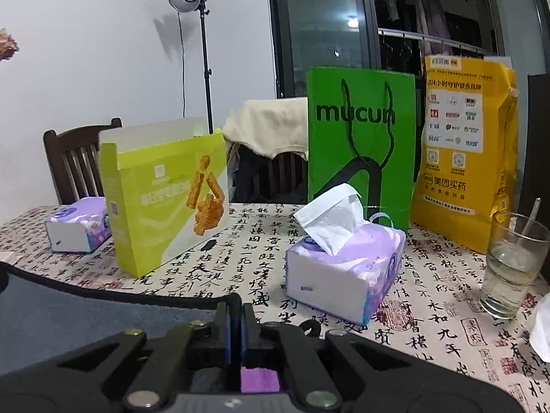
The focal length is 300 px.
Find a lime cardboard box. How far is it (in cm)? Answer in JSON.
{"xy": [164, 171], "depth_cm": 38.5}
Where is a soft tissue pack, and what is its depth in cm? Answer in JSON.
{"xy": [78, 228], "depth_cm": 45.2}
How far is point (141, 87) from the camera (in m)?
1.33
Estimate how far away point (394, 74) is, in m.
0.36
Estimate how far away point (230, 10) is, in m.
1.46
